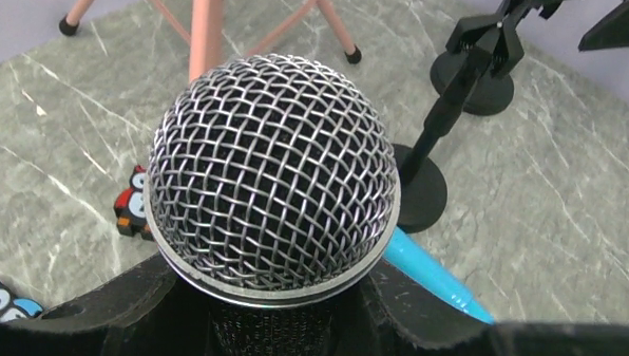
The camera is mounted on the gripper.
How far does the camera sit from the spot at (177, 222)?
approximately 8.5 cm
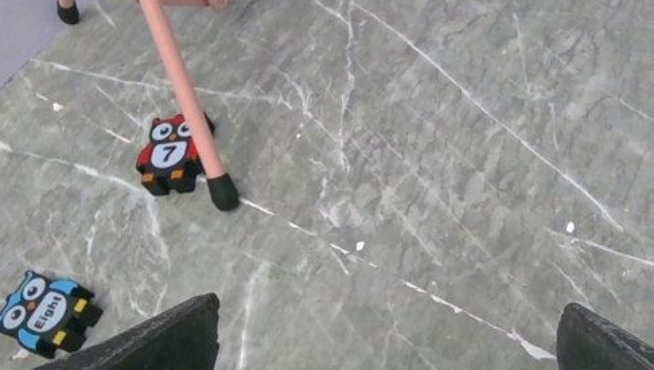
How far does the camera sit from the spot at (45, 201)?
approximately 53.1 cm
